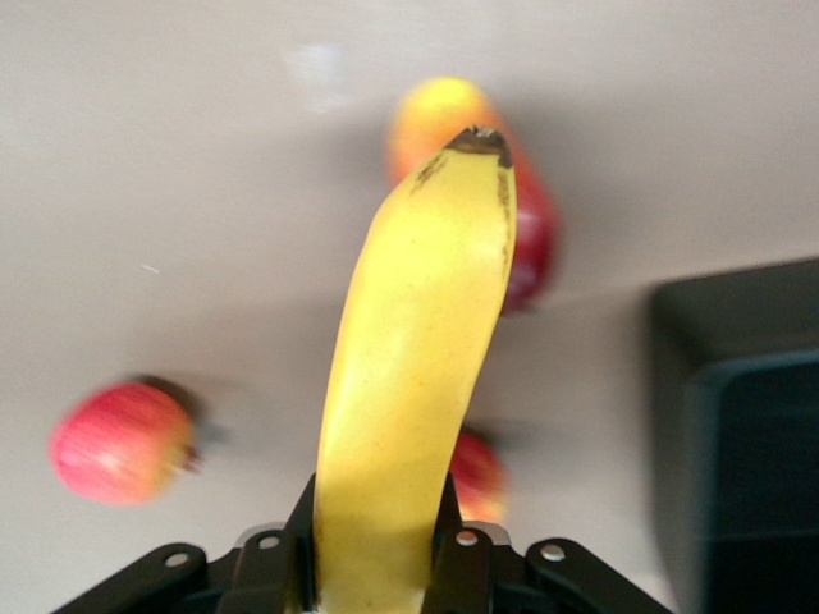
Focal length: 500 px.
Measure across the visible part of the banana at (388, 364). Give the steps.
Actual size ≈ 3.4 cm
Endpoints: (336, 351), (472, 387)
Size in the image = √((472 - 336)² + (387 - 351)²) = 141 px
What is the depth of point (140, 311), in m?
0.327
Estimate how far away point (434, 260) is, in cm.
10.9
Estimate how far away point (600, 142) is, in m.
0.258
